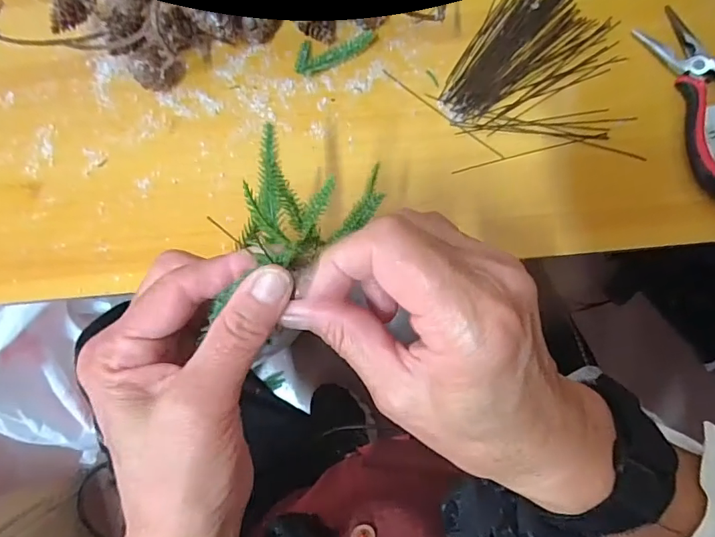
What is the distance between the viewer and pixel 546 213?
11.86 inches

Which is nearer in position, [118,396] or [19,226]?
[118,396]

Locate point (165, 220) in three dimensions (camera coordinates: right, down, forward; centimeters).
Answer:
(-12.9, -3.2, 31.7)

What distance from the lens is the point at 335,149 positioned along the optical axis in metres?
0.314

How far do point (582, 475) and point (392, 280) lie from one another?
0.360 ft

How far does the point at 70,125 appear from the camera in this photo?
0.328 meters

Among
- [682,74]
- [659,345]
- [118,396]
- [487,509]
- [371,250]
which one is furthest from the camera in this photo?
[659,345]

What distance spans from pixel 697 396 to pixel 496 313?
774 millimetres

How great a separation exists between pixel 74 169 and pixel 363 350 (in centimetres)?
26.4

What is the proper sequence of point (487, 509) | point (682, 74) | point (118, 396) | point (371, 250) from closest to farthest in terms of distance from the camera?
point (371, 250)
point (118, 396)
point (487, 509)
point (682, 74)

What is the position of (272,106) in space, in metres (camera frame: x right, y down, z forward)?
(-0.058, -0.110, 0.320)

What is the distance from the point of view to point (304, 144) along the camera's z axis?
0.316 meters

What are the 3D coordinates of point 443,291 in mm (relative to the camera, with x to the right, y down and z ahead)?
(26, 7, 145)

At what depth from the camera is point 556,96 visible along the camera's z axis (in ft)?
1.005

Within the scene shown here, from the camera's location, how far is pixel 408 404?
0.557 ft

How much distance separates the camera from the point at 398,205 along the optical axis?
306 millimetres

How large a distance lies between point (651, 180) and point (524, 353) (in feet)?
0.700

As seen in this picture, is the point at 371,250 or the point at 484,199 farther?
the point at 484,199

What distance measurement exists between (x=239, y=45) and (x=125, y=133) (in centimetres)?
10.0

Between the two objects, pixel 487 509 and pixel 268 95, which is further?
pixel 268 95

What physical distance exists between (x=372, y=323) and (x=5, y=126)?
12.55 inches

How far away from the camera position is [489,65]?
1.023ft

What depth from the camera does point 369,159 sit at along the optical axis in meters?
0.311
